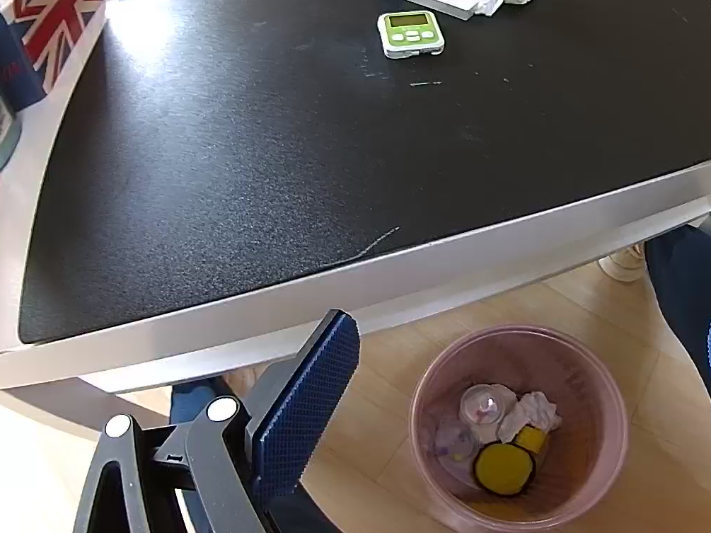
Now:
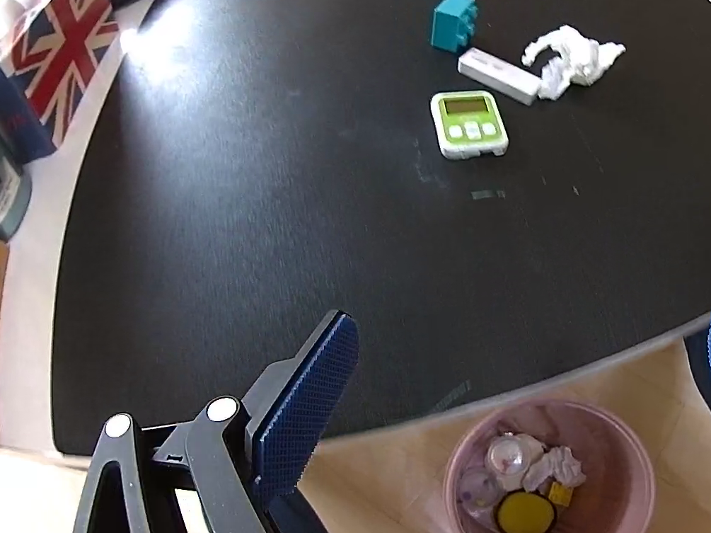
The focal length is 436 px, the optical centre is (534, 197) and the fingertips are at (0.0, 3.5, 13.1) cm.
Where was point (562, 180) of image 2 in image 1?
[494, 73]
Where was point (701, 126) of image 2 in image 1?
[632, 38]
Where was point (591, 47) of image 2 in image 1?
out of view
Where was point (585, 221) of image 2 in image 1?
[514, 103]
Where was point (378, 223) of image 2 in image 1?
[326, 108]
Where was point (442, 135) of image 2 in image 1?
[386, 41]
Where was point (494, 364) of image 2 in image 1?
[425, 215]
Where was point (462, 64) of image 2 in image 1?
out of view
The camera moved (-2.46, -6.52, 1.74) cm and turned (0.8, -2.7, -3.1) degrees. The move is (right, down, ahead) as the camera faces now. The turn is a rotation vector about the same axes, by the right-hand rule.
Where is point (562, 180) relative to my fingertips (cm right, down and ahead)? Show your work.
Match in image 1: (494, 73)
Lens distortion: small
Corrected for the turn = (494, 73) rotated by (-0.8, 2.7, 3.1) degrees = (521, 78)
Shift in y = 78 − 180 = -102 px
Pixels from centre = 78 − 197 = -119 px
Depth = (focal length × move down − pixels from centre × move ahead) ÷ shift = (436 × (-6.52) − (-119) × 1.74) ÷ (-102) = (-2842.72 − (-207.06)) ÷ (-102) = -2635.66 ÷ (-102) = 25.8 cm
Right of the camera = (x − centre x) × depth ÷ focal length = (562 − 534) × 25.8 ÷ 436 = 1.7 cm
Down from the camera = (y − centre y) × depth ÷ focal length = (180 − 197) × 25.8 ÷ 436 = -1.0 cm
From the fingertips = (right, down, depth) − fingertips = (1.7, -1.0, 25.8) − (0.0, 3.5, 13.1) = (1.7, -4.5, 12.7) cm
Would the fingertips close on that exact spot? no
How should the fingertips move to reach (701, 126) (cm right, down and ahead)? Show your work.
Match in image 1: (632, 38)
Lens distortion: too large to triangulate
Depth by eye ≈ 31.3 cm
Right of the camera ≈ 12.7 cm
Down from the camera ≈ -5.5 cm
From the fingertips = (right, down, depth) − fingertips = (12.7, -5.5, 31.3) − (0.0, 3.5, 13.1) = (12.7, -9.0, 18.2) cm
Would the fingertips close on that exact spot? no
